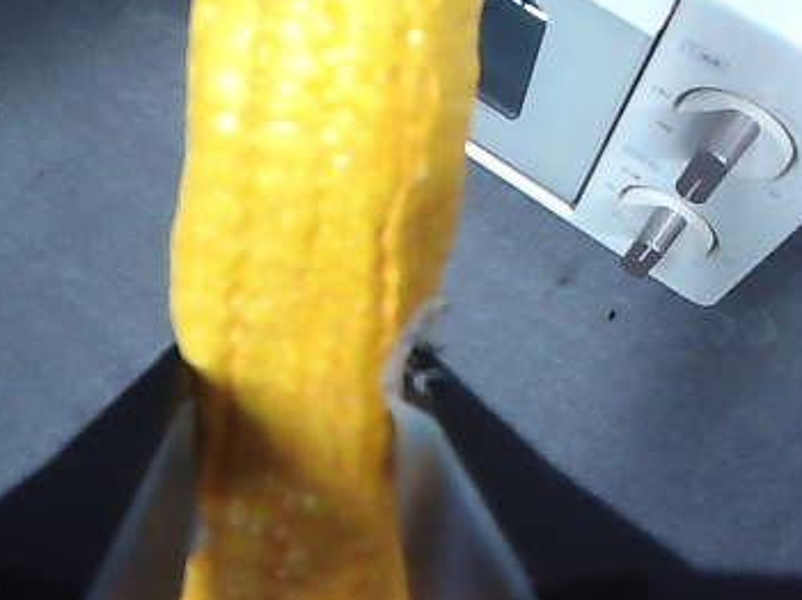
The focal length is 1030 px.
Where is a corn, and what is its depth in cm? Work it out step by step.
Location: (335, 14)
Opposite edges: (177, 212), (453, 236)
Span in the image = sqrt((453 - 177)**2 + (236 - 212)**2) = 277 px
Real span ~ 3.1 cm
Depth = focal length * real span / span in the image = 1030 * 3.1 / 277 = 11.5 cm
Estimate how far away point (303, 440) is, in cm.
11.6
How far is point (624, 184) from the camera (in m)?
0.37
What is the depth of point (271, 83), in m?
0.11
